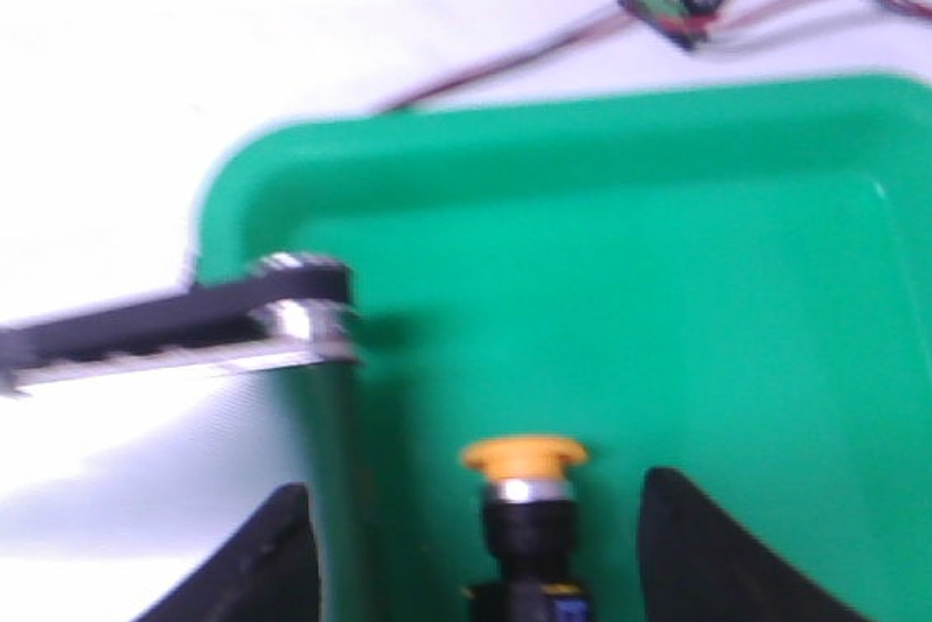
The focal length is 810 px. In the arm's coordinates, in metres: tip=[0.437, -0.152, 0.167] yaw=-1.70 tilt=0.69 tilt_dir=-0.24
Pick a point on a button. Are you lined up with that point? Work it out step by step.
Button: at (527, 576)
Where the gripper would land if it went straight down: (447, 568)
Gap right in the picture ≈ 0.022 m
Gap up in the picture ≈ -0.003 m
Picture right, in the arm's axes = (cos(yaw), sin(yaw)) = (cos(-1.70), sin(-1.70)) = (-0.129, -0.992)
Picture up, in the arm's axes = (-sin(yaw), cos(yaw)) = (0.992, -0.129)
Move = gap right * picture right + gap up * picture up = 0.022 * (-0.129, -0.992) + (-0.003) * (0.992, -0.129) = (-0.006, -0.021) m
Target = tip + move = (0.437, -0.152) + (-0.006, -0.021) = (0.431, -0.173) m
Length of the move = sqrt((-0.006)^2 + (-0.021)^2) = 0.022 m
Lined up (within 0.02 m)? 0.022 >= 0.02, so no
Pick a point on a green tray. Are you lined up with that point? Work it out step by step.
Green tray: at (774, 320)
Where the gripper would land if it went straight down: (447, 568)
Gap right in the picture ≈ 0.116 m
Gap up in the picture ≈ 0.082 m
Picture right, in the arm's axes = (cos(yaw), sin(yaw)) = (cos(-1.70), sin(-1.70)) = (-0.129, -0.992)
Picture up, in the arm's axes = (-sin(yaw), cos(yaw)) = (0.992, -0.129)
Move = gap right * picture right + gap up * picture up = 0.116 * (-0.129, -0.992) + 0.082 * (0.992, -0.129) = (0.066, -0.126) m
Target = tip + move = (0.437, -0.152) + (0.066, -0.126) = (0.503, -0.278) m
Length of the move = sqrt(0.066^2 + (-0.126)^2) = 0.142 m
Lined up (within 0.02 m)? 0.142 >= 0.02, so no
